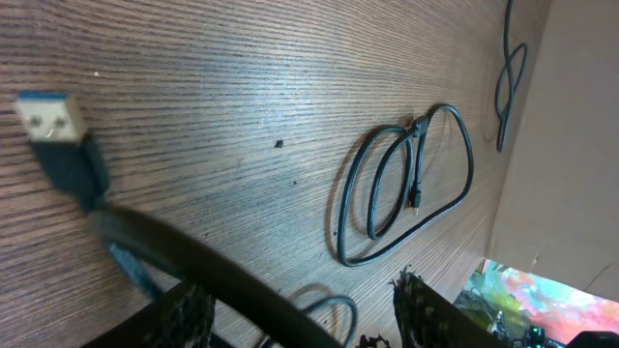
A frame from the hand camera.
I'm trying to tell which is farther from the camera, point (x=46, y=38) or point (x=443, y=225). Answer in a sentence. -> Point (x=443, y=225) lies farther out.
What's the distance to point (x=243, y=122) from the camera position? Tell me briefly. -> Approximately 0.144 meters.
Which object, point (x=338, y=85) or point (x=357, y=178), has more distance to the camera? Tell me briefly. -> Point (x=357, y=178), by depth.
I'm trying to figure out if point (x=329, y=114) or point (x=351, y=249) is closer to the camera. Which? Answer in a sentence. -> The closer one is point (x=329, y=114).
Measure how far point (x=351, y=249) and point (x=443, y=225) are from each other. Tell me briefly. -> Estimated: 0.252 meters.
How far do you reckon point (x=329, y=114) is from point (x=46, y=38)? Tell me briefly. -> roughly 0.134 meters
